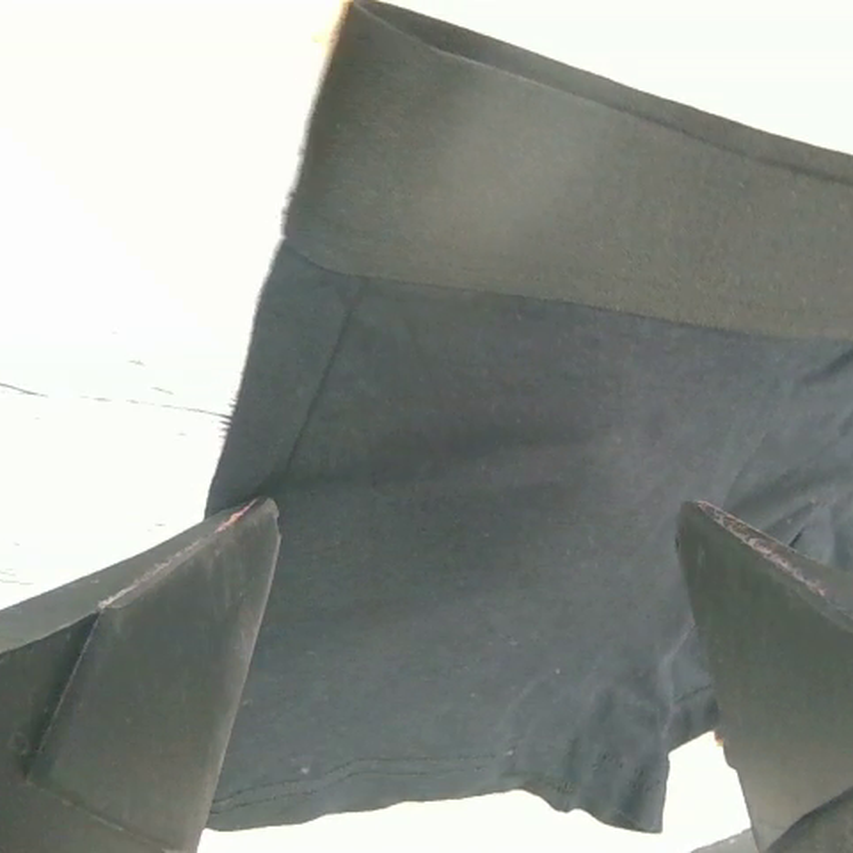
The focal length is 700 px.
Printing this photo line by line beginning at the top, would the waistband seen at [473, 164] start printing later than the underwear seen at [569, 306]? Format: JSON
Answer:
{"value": "no"}
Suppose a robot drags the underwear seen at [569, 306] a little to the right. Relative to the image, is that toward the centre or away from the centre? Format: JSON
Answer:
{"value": "away from the centre"}
